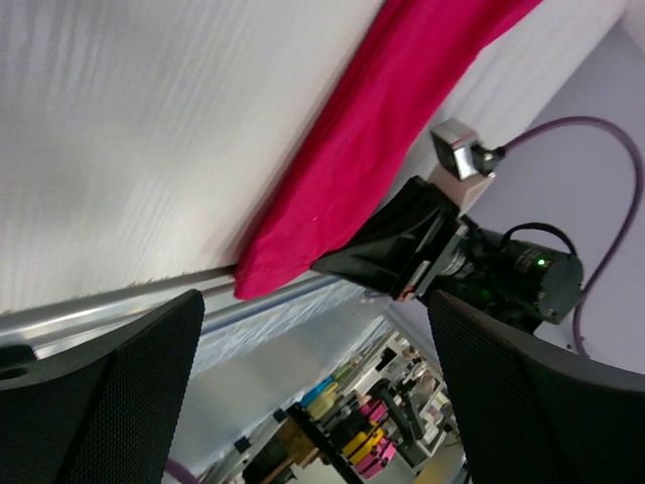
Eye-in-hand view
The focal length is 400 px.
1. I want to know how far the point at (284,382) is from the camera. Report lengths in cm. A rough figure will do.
Approx. 68 centimetres.
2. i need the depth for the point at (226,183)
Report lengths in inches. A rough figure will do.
Approx. 8 inches.
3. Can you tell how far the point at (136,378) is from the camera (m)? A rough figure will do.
Approx. 0.09 metres.
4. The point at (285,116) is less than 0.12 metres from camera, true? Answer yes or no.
No.
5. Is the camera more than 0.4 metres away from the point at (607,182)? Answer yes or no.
Yes.
